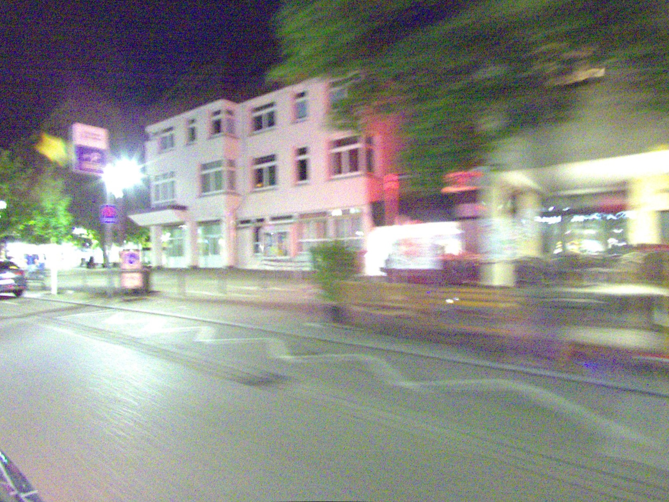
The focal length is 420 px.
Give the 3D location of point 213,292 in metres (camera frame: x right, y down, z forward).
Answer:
(-4.70, 1.56, 16.03)

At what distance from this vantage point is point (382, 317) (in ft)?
30.1

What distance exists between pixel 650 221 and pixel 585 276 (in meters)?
2.26

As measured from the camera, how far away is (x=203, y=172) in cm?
2981

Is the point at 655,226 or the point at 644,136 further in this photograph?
the point at 655,226

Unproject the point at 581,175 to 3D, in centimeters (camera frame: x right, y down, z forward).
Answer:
(665, -198, 1138)

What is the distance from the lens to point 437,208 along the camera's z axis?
2046cm

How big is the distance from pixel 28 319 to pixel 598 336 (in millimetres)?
13036

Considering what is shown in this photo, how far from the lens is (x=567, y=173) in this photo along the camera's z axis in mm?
10844

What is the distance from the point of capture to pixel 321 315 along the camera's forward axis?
969cm

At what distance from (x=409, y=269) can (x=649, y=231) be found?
6875mm

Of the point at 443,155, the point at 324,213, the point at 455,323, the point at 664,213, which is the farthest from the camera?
the point at 324,213

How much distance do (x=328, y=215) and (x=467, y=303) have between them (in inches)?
727

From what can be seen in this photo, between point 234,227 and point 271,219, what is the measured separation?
2872 millimetres

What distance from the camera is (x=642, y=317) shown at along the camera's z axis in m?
7.94

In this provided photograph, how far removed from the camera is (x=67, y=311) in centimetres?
1214

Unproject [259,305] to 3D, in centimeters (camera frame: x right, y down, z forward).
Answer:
(-218, 151, 1192)

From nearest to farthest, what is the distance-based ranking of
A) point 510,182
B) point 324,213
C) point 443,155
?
point 443,155
point 510,182
point 324,213

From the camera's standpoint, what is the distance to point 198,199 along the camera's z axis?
29.3 m

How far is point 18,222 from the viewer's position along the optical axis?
18.8 metres

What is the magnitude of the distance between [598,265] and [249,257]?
21527mm

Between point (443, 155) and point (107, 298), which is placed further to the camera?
point (107, 298)
